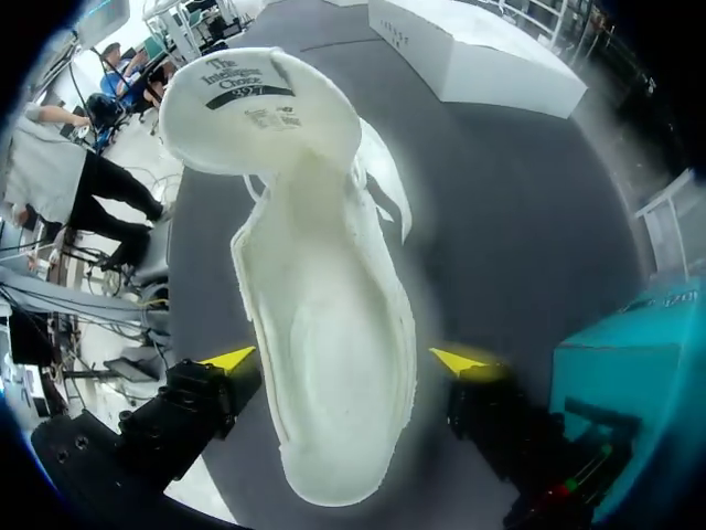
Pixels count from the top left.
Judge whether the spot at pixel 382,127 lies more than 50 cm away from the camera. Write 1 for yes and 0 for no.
0
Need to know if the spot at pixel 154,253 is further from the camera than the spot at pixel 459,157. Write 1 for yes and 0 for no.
1
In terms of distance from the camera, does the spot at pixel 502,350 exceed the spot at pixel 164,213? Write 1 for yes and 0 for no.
0
